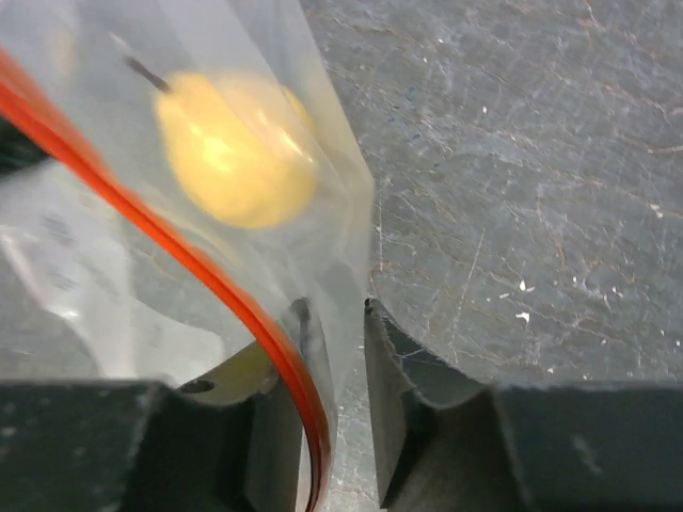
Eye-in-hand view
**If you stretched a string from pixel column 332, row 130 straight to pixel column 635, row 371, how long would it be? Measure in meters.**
0.319 m

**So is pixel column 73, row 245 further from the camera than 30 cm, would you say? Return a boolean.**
true

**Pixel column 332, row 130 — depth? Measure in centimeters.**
37.8 cm

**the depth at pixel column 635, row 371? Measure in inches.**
12.7 in

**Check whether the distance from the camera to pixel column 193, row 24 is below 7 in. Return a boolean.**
false

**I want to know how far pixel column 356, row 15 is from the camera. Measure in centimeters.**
39.6 cm

